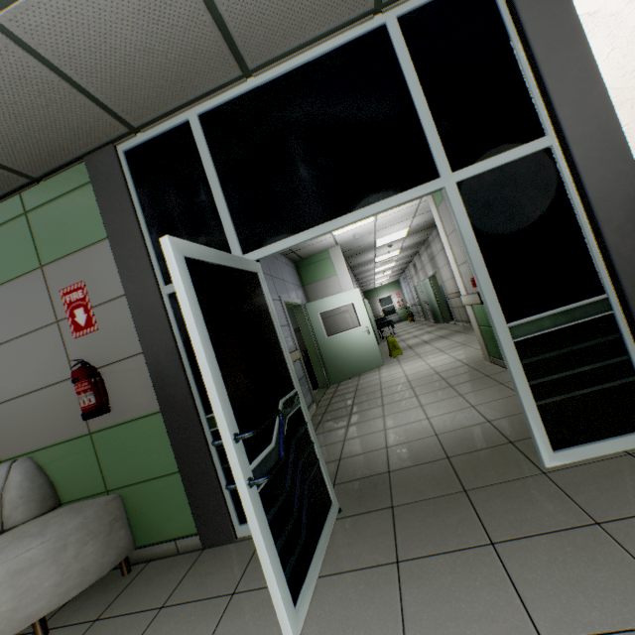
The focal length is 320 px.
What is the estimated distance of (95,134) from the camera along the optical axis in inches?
95.9

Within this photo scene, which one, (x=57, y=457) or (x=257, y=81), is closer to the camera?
(x=257, y=81)

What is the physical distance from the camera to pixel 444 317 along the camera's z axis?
13.2 m

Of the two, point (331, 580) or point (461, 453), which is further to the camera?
point (461, 453)

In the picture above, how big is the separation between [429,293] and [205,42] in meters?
13.1

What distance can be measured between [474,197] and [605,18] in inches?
49.6

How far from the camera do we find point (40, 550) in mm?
2084

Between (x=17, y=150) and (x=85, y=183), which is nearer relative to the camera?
(x=17, y=150)

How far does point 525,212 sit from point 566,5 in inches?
49.4

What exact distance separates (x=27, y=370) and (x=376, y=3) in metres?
3.98

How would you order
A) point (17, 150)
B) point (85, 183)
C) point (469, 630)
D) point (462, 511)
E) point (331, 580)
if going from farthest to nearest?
point (85, 183), point (17, 150), point (462, 511), point (331, 580), point (469, 630)

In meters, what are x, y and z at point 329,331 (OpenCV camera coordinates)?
(0.33, 0.38, 8.33)

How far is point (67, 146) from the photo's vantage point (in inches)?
96.8

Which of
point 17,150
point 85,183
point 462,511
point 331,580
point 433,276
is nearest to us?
point 331,580

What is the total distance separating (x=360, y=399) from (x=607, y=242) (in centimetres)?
409

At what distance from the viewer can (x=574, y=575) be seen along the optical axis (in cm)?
134

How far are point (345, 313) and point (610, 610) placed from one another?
719 cm

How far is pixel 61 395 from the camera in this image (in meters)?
2.73

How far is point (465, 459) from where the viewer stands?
2492mm

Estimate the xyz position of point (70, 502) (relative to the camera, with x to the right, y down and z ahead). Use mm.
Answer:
(-2119, 1590, 2729)

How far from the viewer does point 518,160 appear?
2117mm

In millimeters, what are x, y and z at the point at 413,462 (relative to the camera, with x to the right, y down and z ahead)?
(819, 1244, 2717)

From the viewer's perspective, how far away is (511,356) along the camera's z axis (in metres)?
2.11
